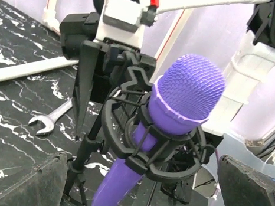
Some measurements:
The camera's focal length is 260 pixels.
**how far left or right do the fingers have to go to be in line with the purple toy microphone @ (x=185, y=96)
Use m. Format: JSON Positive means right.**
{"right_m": 0.030}

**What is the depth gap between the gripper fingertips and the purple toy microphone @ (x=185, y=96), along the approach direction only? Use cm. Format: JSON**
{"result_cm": 4.4}

